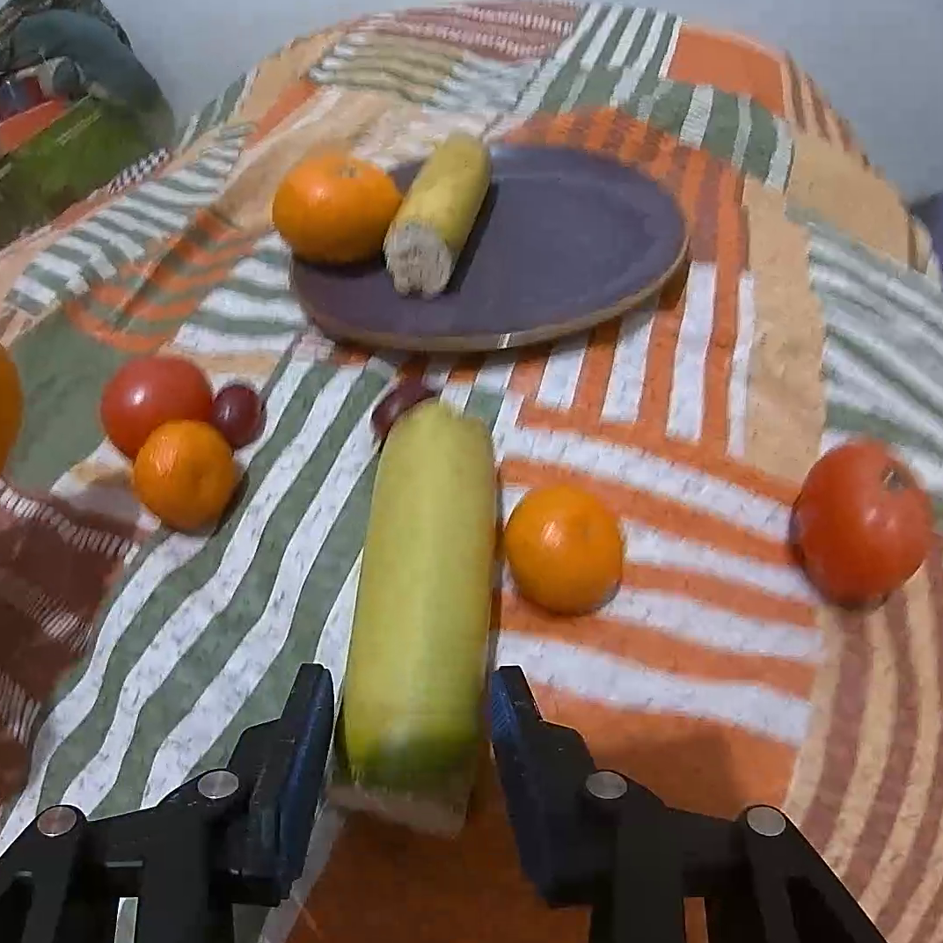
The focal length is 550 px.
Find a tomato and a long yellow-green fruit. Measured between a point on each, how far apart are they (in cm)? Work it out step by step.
Tomato: at (861, 522), depth ~ 11.2 cm
Long yellow-green fruit: at (421, 566), depth ~ 12.6 cm
Offset across the image ~ 12.4 cm
Depth offset = 12.6 - 11.2 = 1.4 cm
Total distance = sqrt(offset across the image**2 + depth offset**2) = sqrt(12.4**2 + 1.4**2) = 12.5 cm
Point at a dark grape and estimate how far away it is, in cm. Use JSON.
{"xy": [237, 413], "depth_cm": 19.6}
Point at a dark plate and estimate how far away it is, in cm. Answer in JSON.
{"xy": [580, 224], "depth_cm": 21.9}
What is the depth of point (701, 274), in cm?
19.4
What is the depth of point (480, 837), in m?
0.118
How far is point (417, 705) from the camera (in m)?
0.109
